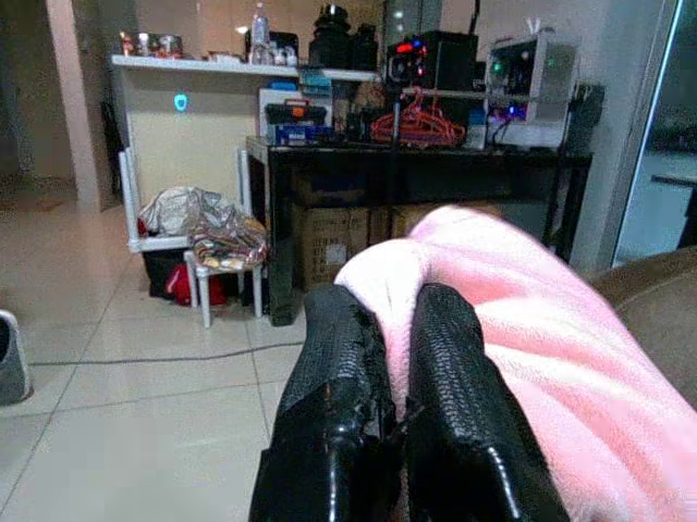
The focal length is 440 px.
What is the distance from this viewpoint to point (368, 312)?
0.079m

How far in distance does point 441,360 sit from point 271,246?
1.634 m

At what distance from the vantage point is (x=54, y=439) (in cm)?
114.7

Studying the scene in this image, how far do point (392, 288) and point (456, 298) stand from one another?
0.012 m

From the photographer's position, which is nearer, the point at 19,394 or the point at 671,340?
the point at 671,340

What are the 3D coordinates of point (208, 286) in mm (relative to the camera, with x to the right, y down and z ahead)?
(-594, 115, 1836)

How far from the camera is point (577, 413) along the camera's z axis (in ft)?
0.296

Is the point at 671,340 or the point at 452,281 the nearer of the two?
the point at 452,281

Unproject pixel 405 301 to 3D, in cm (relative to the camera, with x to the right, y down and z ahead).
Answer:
(0.9, 0.8, 7.9)

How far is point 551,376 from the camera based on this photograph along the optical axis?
3.81 inches

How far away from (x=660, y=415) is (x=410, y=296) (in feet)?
0.231

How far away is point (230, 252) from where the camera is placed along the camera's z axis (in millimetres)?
1629

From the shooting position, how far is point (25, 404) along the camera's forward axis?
4.154 ft

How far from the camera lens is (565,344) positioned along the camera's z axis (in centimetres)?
11.0

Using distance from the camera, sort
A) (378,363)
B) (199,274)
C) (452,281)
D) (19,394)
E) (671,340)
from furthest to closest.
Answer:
1. (199,274)
2. (19,394)
3. (671,340)
4. (452,281)
5. (378,363)

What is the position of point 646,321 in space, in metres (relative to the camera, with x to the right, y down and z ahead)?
(0.354, 0.075, 0.538)

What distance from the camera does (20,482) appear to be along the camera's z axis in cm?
103.3

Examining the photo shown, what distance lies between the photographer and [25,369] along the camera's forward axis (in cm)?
126.6

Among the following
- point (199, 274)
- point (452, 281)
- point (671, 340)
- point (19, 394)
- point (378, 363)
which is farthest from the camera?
point (199, 274)

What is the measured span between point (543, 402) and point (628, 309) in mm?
549

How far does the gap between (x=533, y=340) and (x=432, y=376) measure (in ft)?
0.174

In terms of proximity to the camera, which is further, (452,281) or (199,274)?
(199,274)

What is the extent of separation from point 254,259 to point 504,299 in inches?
61.72
